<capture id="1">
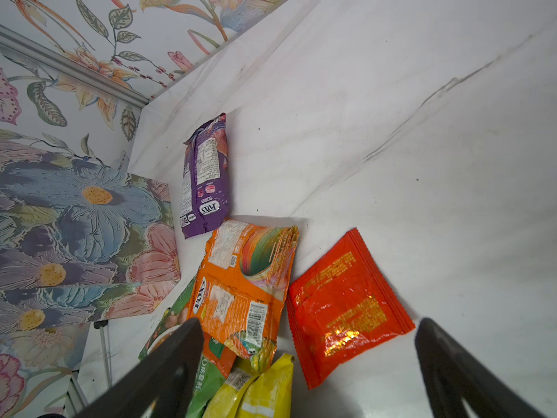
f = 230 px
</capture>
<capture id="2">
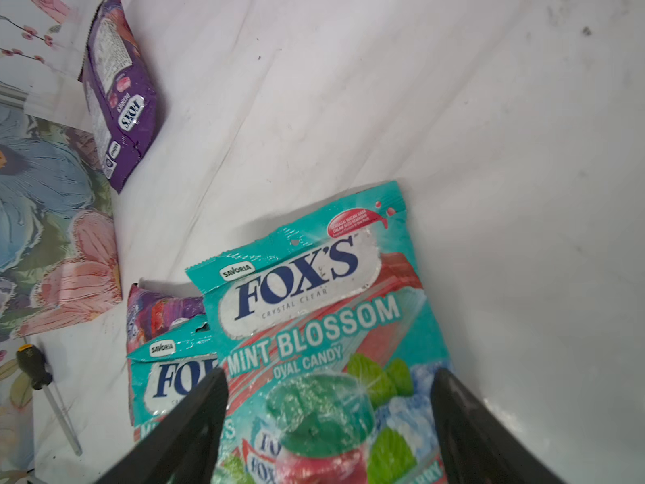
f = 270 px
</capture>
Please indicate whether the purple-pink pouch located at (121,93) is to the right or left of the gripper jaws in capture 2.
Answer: left
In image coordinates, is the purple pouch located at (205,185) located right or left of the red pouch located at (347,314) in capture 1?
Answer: left
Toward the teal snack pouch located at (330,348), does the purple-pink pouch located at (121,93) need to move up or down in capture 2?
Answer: down
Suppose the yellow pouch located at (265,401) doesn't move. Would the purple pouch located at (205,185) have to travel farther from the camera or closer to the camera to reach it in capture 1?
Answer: closer
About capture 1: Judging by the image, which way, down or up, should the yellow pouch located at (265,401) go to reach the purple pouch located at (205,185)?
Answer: up
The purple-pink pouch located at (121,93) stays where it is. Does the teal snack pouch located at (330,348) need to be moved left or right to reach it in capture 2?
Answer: left
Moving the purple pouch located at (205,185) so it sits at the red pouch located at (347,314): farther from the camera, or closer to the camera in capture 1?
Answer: closer
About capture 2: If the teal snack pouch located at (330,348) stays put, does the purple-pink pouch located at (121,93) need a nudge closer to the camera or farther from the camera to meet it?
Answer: closer
